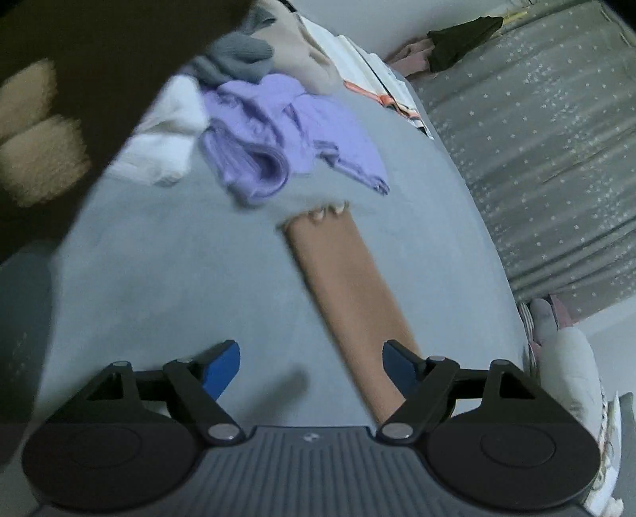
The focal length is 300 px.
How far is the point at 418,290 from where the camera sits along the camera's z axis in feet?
1.154

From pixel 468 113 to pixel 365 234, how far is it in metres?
2.202

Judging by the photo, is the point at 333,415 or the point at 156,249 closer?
the point at 156,249

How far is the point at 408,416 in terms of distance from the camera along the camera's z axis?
0.065m

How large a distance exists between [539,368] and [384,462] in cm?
127.0

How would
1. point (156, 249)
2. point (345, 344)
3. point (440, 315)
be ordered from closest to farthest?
point (156, 249) → point (345, 344) → point (440, 315)

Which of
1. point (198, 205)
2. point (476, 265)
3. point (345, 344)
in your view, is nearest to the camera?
point (198, 205)

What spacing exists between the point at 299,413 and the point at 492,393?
0.127m

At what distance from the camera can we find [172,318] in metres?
0.137

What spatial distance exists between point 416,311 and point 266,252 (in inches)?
8.19

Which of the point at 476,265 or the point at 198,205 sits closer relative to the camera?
the point at 198,205

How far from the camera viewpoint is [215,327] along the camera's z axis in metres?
0.153

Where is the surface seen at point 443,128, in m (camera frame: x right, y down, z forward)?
(1.013, -1.118, 1.929)

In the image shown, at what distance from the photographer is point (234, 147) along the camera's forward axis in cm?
20.4

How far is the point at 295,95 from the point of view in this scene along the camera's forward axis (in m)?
0.278

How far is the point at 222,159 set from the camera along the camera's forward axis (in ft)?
0.652

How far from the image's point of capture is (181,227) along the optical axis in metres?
0.159

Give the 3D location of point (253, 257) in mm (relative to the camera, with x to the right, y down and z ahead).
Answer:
(-39, -10, 190)

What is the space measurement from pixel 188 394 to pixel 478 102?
2.472 m

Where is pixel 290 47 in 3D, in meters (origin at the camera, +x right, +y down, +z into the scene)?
(-0.026, -0.260, 0.268)

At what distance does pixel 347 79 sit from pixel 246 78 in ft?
1.346

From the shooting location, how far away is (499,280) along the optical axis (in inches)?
36.02

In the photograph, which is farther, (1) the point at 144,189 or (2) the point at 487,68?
(2) the point at 487,68
